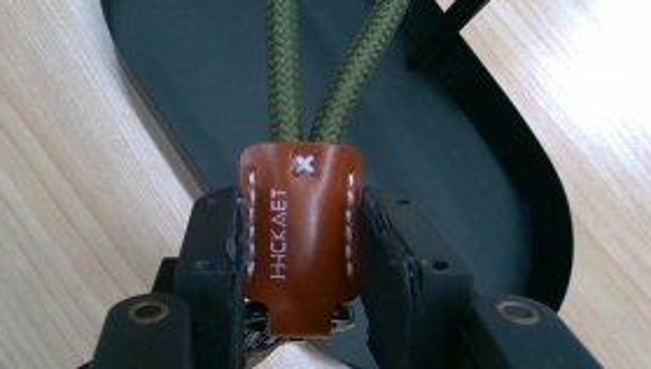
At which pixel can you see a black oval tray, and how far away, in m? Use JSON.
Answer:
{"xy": [519, 155], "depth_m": 0.282}

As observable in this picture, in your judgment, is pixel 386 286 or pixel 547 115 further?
pixel 547 115

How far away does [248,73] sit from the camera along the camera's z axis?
0.27 meters

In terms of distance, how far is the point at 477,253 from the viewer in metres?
0.28

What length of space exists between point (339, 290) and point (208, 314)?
2.9 cm

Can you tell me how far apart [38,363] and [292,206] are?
194 millimetres

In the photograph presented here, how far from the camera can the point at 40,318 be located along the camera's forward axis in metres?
0.22

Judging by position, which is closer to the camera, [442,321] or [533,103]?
[442,321]

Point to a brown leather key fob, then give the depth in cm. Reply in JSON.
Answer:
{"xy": [299, 227], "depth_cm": 9.3}

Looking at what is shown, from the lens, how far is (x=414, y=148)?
28.6 cm

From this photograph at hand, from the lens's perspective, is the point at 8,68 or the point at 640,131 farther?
the point at 640,131

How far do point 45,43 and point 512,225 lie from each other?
10.50 inches

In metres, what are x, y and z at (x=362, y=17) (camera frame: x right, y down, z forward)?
(0.020, -0.095, 0.297)

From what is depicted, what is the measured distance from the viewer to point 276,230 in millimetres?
93

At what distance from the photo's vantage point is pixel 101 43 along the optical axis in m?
0.26

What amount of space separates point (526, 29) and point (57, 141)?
276mm

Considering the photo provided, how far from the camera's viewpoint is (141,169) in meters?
0.25

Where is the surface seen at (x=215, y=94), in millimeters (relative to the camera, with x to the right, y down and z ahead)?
(-59, -48, 266)

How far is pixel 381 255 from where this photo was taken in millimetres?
86
